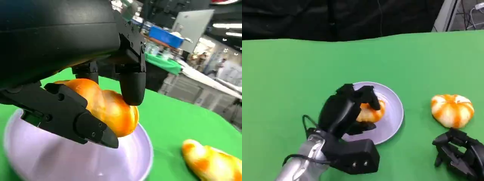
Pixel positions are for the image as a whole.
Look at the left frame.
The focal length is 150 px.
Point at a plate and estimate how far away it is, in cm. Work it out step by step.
Location: (75, 162)
Edges: (3, 142), (152, 161)
Size in the image = sqrt((152 - 3)^2 + (161 - 142)^2) = 150 px
True size: about 17.5 cm
Depth = focal length * true size / size in the image = 150 * 17.5 / 150 = 17.5 cm
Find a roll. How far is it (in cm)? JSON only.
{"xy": [206, 162], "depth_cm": 23.5}
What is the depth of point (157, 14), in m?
2.340
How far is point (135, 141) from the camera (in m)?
0.256
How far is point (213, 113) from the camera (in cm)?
61.4
